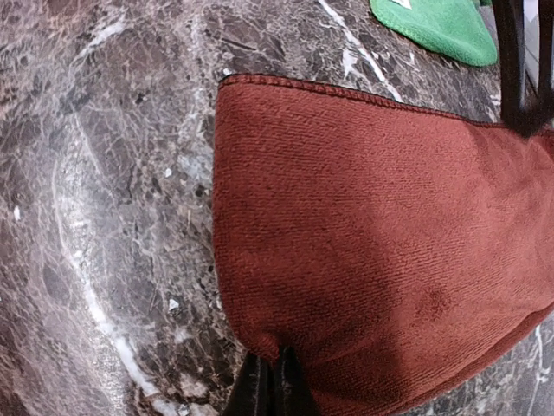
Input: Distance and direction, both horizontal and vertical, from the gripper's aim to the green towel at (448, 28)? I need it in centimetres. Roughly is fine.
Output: right 14cm, up 14cm
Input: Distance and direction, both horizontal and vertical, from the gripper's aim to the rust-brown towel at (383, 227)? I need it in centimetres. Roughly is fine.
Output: right 4cm, up 4cm
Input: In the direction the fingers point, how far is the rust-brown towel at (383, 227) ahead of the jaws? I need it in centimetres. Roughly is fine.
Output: 3cm
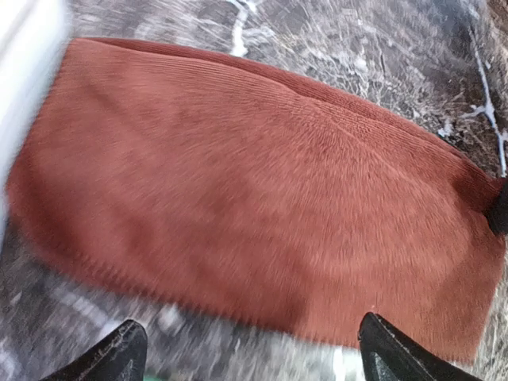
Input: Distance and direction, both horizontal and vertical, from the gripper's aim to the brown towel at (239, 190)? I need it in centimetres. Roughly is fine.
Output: left 1cm, up 3cm
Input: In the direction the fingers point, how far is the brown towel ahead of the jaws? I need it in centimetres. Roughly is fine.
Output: 6cm
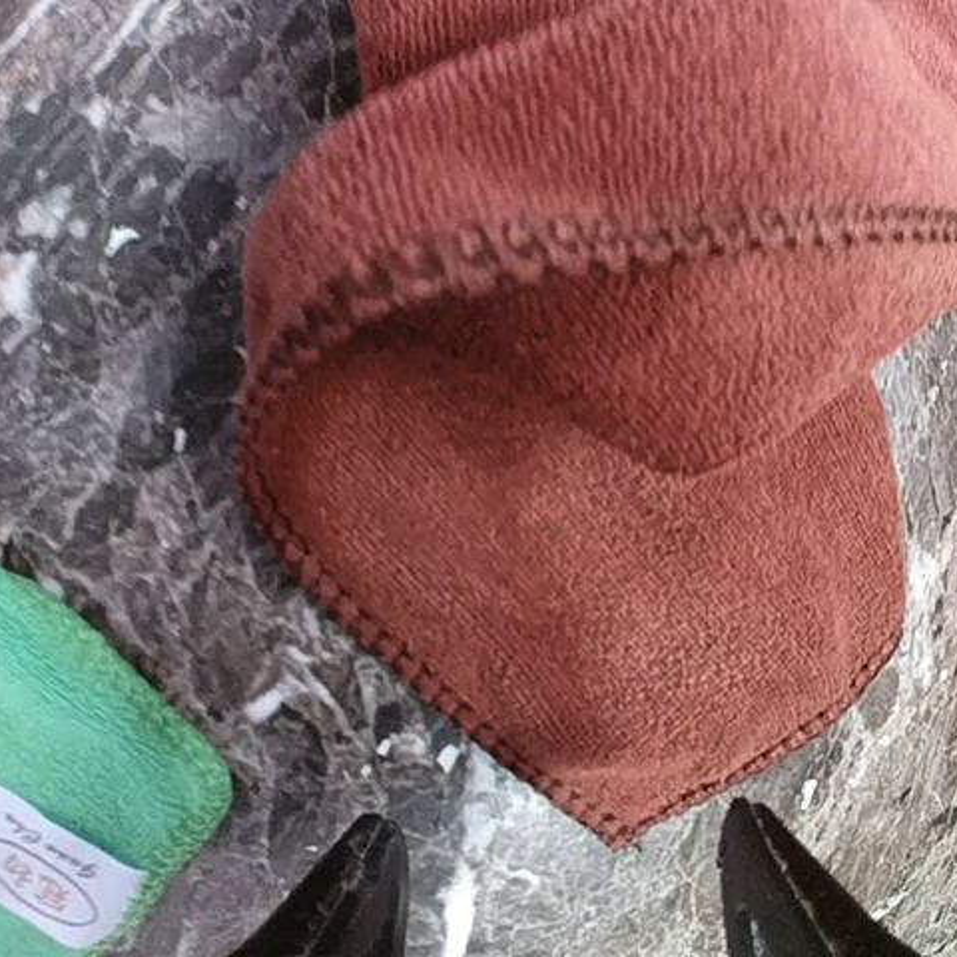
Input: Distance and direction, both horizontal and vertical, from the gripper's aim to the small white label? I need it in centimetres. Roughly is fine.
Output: left 9cm, down 1cm
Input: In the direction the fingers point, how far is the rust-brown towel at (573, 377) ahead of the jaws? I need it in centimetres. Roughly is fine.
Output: 2cm
